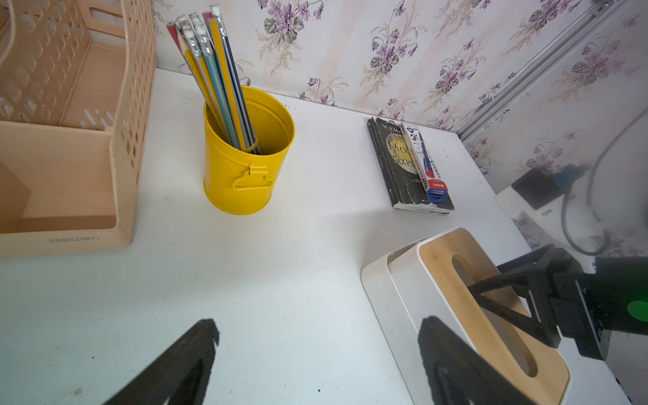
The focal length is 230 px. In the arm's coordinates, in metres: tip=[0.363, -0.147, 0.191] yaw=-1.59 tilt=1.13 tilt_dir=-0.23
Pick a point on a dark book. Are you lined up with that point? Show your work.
Dark book: pixel (404, 175)
Spot straight below the gripper: (250, 354)
Gap right in the picture: about 0.255 m
Gap up in the picture: about 0.291 m
Picture right, in the arm's axes = (cos(yaw), sin(yaw)) = (cos(-1.59), sin(-1.59)) = (-0.019, -1.000)
Picture up, in the arm's axes = (-sin(yaw), cos(yaw)) = (1.000, -0.019)
Move = gap right * picture right + gap up * picture up = 0.255 * (-0.019, -1.000) + 0.291 * (1.000, -0.019) = (0.286, -0.261) m
Goal = tip + move = (0.363, -0.147) + (0.286, -0.261) = (0.649, -0.408) m
Length of the move = sqrt(0.286^2 + (-0.261)^2) = 0.387 m
Lined up (within 0.02 m)? 0.387 >= 0.02, so no
